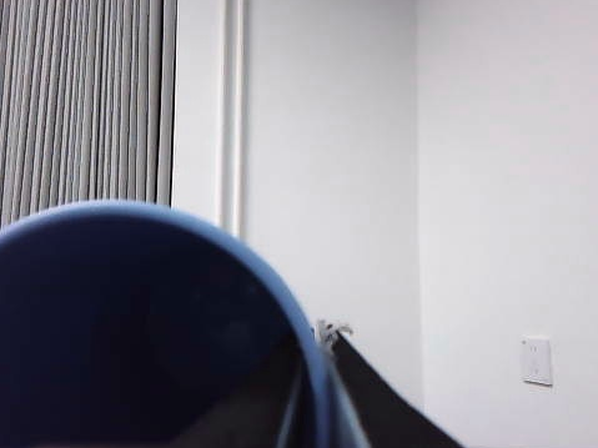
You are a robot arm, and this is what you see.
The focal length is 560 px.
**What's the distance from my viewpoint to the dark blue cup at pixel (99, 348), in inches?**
It's 6.5 inches away.

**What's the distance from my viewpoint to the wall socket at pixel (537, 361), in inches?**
It's 47.7 inches away.

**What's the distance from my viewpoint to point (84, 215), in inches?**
It's 4.8 inches away.

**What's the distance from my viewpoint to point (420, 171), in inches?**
It's 65.3 inches away.

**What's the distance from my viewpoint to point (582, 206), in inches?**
It's 44.6 inches away.

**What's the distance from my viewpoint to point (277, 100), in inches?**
It's 63.5 inches away.

